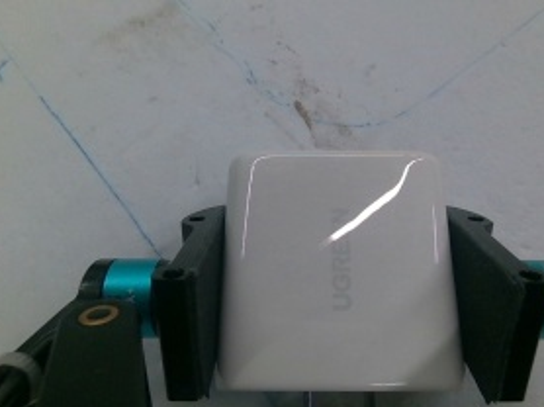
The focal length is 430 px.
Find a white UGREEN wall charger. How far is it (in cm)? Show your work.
Position in the image: (341, 314)
Edge pixels: (340, 153), (340, 390)
Span in pixels = 390 - 153 = 237 px
Actual span ~ 4.7 cm
Depth = focal length * actual span / span in pixels = 430 * 4.7 / 237 = 8.5 cm
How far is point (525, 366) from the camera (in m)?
0.07
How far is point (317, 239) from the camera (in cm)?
8.4
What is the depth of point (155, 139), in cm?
12.4
